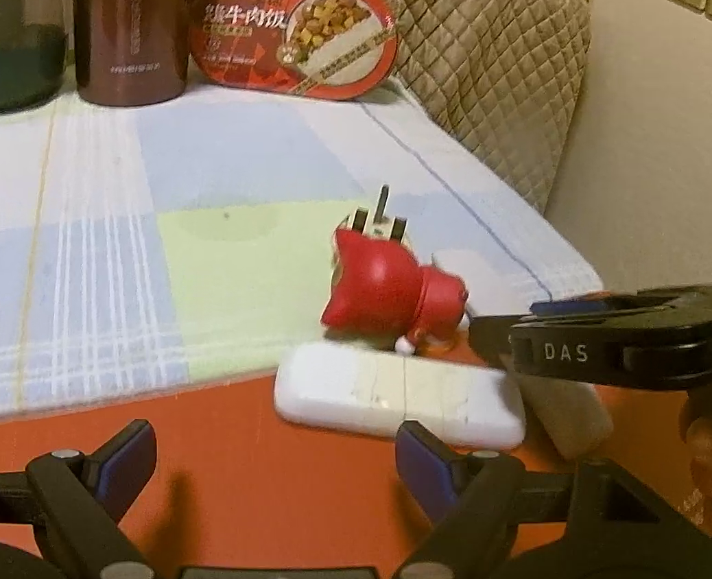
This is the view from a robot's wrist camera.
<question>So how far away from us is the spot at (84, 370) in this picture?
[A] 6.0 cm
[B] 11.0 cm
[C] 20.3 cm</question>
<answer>C</answer>
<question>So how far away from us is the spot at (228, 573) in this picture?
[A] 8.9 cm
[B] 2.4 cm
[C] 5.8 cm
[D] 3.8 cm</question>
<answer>C</answer>
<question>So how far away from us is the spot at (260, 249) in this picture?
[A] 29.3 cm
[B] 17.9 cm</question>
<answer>A</answer>
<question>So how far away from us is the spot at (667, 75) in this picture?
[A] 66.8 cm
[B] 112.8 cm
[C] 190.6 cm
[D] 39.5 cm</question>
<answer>A</answer>
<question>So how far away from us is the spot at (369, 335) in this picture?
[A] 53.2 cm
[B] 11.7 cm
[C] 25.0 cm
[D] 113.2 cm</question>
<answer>C</answer>
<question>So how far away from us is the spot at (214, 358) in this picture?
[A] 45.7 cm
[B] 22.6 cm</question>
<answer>B</answer>
